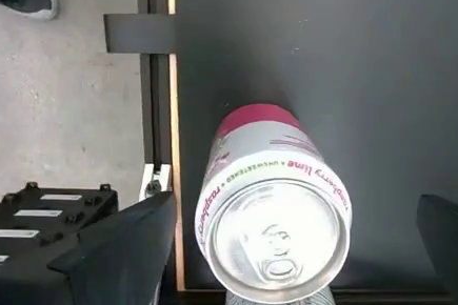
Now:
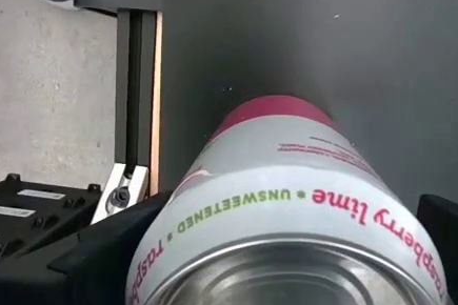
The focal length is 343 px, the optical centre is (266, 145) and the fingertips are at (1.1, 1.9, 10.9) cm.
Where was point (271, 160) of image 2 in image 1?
[267, 148]
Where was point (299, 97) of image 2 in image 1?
[275, 102]
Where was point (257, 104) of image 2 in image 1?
[246, 111]
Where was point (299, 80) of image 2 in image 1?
[274, 91]
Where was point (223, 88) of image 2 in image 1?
[222, 104]
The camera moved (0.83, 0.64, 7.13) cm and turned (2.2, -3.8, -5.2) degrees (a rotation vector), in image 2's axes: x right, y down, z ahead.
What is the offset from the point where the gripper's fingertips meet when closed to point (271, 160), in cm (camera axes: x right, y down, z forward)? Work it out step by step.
Same point in image 1: (267, 148)
Lens distortion: small
Corrected for the turn = (267, 148) rotated by (-2.2, 3.8, 5.2) degrees = (289, 162)
Disparity in x = 289 − 271 = 18 px
Pixels from centre = 289 − 266 = 23 px
Depth = (focal length × move right − pixels from centre × move ahead) / disparity = (343 × 0.83 − 23 × 7.13) / 18 = (284.69 − 163.99) / 18 = 120.7 / 18 = 6.7 cm
Right of the camera = (x − centre x) × depth / focal length = (271 − 266) × 6.7 / 343 = 0.1 cm
Down from the camera = (y − centre y) × depth / focal length = (160 − 145) × 6.7 / 343 = 0.3 cm
Offset = (right, down, depth) − fingertips = (0.1, 0.3, 6.7) − (1.1, 1.9, 10.9) = (-1.0, -1.6, -4.2) cm
If I closed now, would that point be between the fingertips? no
